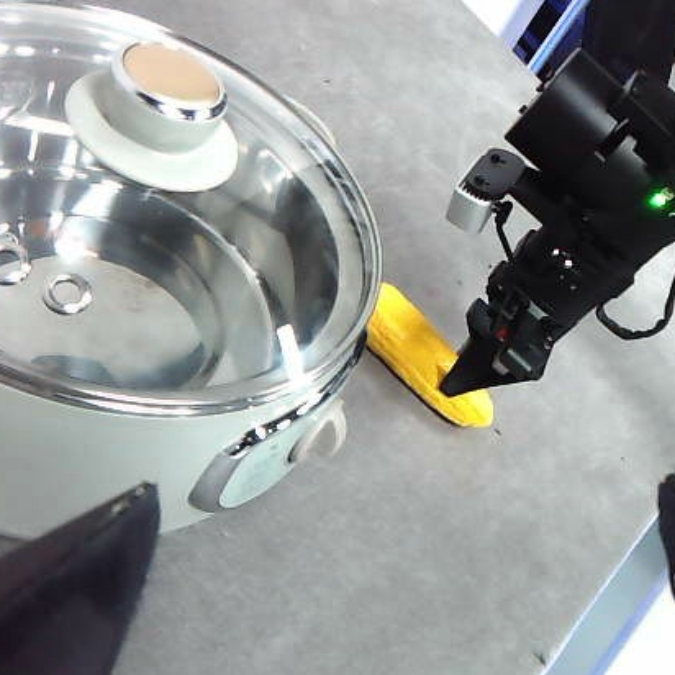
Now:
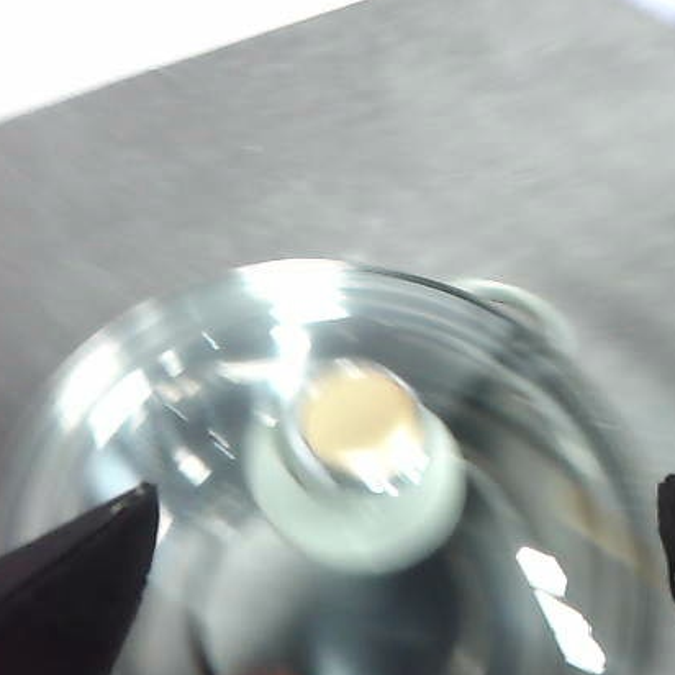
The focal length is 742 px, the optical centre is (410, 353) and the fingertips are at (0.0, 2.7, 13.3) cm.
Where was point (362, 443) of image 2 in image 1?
[169, 94]
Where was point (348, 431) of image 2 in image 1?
[160, 79]
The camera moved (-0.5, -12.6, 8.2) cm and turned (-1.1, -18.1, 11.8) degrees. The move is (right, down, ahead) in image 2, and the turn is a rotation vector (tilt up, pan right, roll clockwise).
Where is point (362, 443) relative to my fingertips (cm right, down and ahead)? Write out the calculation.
Same point in image 1: (169, 94)
Lens distortion: small
Without the rotation = (169, 94) rotated by (1.1, 18.1, -11.8) degrees = (363, 122)
Shift in y = 122 - 443 = -321 px
Pixels from centre = 122 - 353 = -231 px
Depth = (focal length * move down - pixels from centre * move ahead) / shift = (742 * (-12.6) - (-231) * 8.2) / (-321) = (-9349.2 - (-1894.2)) / (-321) = -7455 / (-321) = 23.2 cm
Right of the camera = (x - centre x) * depth / focal length = (362 - 410) * 23.2 / 742 = -1.5 cm
Down from the camera = (y - centre y) * depth / focal length = (443 - 353) * 23.2 / 742 = 2.8 cm
From the fingertips = (right, down, depth) - fingertips = (-1.5, 2.8, 23.2) - (0.0, 2.7, 13.3) = (-1.5, 0.1, 9.9) cm
Is that point where the fingertips would close? no
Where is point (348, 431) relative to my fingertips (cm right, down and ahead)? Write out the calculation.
Same point in image 1: (160, 79)
Lens distortion: small
Without the rotation = (160, 79) rotated by (1.1, 18.1, -11.8) degrees = (353, 111)
Shift in y = 111 - 431 = -320 px
Pixels from centre = 111 - 353 = -242 px
Depth = (focal length * move down - pixels from centre * move ahead) / shift = (742 * (-12.6) - (-242) * 8.2) / (-320) = (-9349.2 - (-1984.4)) / (-320) = -7364.8 / (-320) = 23.0 cm
Right of the camera = (x - centre x) * depth / focal length = (348 - 410) * 23.0 / 742 = -1.9 cm
Down from the camera = (y - centre y) * depth / focal length = (431 - 353) * 23.0 / 742 = 2.4 cm
From the fingertips = (right, down, depth) - fingertips = (-1.9, 2.4, 23.0) - (0.0, 2.7, 13.3) = (-1.9, -0.3, 9.7) cm
Is that point where the fingertips would close? no
